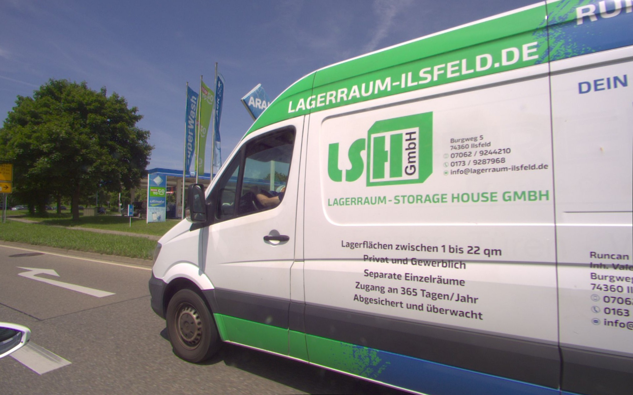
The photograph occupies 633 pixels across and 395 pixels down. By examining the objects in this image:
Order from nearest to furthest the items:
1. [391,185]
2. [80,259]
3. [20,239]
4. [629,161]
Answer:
[629,161], [391,185], [80,259], [20,239]

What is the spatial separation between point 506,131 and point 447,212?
53cm

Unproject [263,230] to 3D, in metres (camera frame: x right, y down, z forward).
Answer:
(-0.43, 0.21, 2.61)

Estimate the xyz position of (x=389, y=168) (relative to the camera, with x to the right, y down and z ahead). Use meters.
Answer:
(0.48, -0.22, 2.13)

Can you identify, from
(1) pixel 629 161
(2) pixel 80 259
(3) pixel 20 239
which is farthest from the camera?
(3) pixel 20 239

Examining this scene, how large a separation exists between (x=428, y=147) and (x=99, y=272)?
7.94m

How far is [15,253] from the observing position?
10256 millimetres

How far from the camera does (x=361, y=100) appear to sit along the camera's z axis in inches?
90.7

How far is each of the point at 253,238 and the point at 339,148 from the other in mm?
1004

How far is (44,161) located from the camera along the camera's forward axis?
2292cm

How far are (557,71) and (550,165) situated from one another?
48 centimetres

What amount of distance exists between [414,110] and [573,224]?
1063 millimetres

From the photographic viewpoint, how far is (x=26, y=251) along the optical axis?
1067cm

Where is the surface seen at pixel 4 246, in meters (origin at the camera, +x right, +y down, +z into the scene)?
(-11.58, 1.52, 11.98)

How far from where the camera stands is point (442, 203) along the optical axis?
1.94 m

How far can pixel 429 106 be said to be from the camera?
204cm

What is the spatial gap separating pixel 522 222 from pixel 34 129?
1256 inches

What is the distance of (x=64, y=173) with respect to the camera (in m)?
26.5

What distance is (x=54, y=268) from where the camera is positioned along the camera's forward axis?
25.7 ft

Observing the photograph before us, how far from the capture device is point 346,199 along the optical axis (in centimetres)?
226

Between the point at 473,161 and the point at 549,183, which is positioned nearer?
the point at 549,183

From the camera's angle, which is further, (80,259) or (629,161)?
(80,259)

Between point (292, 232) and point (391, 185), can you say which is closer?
point (391, 185)
